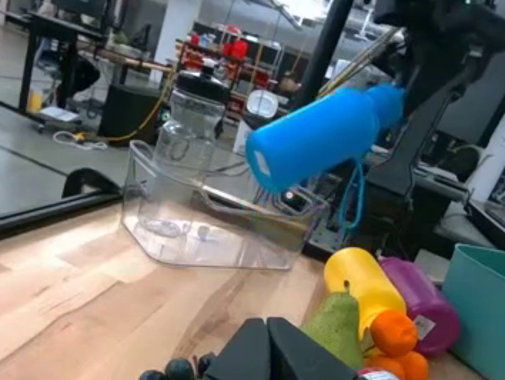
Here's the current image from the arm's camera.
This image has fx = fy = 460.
**Question:** If the gripper must move toward the blue bottle located at (327, 133), should it shift left or right in the camera image?
**Answer:** Right.

**Question:** Is the yellow bottle located at (353, 269)'s pixel x-coordinate greater than half the image width?
**Answer:** Yes.

**Question:** Which side edge, left or right, could the yellow bottle located at (353, 269) reach with the shorter sideways trip?
**Answer:** Right.

